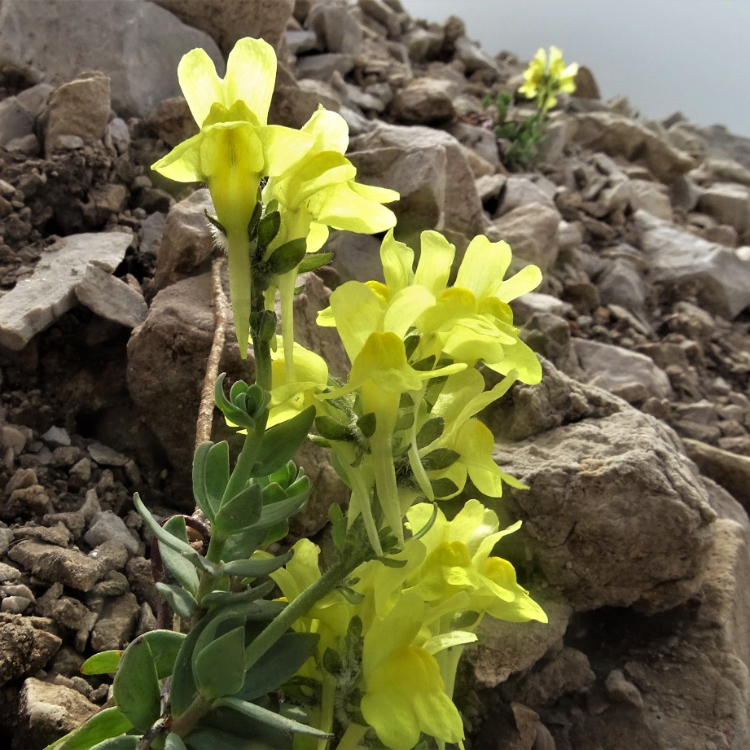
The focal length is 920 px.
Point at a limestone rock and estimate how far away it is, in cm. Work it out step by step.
Pixel: (611, 510)
Opposite edges: (526, 440), (695, 588)
Size in the image = √((695 − 526)² + (588 − 440)²) = 225 px
Physical size ≈ 3.4 cm
Depth = focal length × physical size ÷ size in the image = 920 × 3.4 ÷ 225 = 13.9 cm
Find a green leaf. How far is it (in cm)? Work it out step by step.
Pixel: (271, 717)
Opposite edges: (217, 700), (329, 738)
Size in the image = √((329 − 217)² + (738 − 700)²) = 118 px
Physical size ≈ 1.1 cm
Depth = focal length × physical size ÷ size in the image = 920 × 1.1 ÷ 118 = 8.6 cm
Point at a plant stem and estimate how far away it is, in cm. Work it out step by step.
Pixel: (304, 604)
Opposite edges: (244, 659), (369, 548)
Size in the image = √((369 − 244)² + (659 − 548)²) = 167 px
Physical size ≈ 1.6 cm
Depth = focal length × physical size ÷ size in the image = 920 × 1.6 ÷ 167 = 8.8 cm
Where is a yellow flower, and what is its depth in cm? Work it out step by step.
Pixel: (233, 151)
Opposite edges: (238, 41), (243, 356)
Size in the image = √((243 − 238)² + (356 − 41)²) = 315 px
Physical size ≈ 3.0 cm
Depth = focal length × physical size ÷ size in the image = 920 × 3.0 ÷ 315 = 8.8 cm
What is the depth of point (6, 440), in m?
0.151
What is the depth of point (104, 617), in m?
0.130
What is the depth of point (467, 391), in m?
0.093
